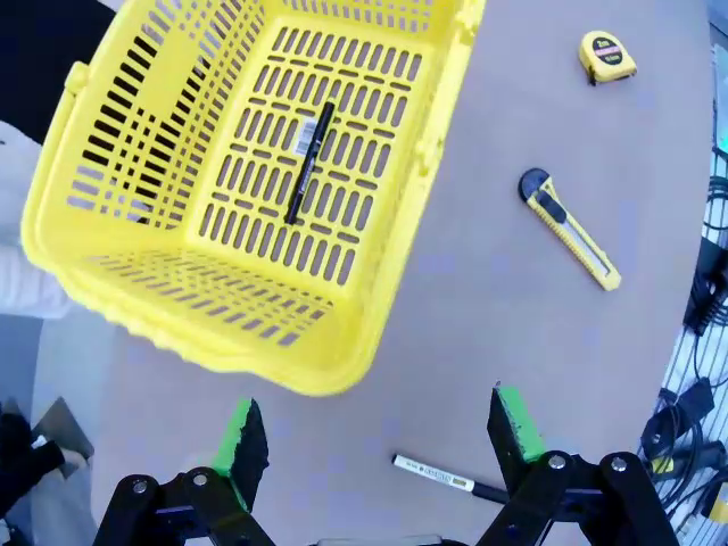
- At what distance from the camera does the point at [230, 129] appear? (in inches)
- 15.6 in
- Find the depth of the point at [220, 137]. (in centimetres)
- 39.2 cm
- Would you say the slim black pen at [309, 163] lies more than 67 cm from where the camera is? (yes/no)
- No
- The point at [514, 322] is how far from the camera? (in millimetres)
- 373 mm
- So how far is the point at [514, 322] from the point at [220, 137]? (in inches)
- 13.7 in
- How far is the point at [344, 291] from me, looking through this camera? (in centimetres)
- 38.0 cm
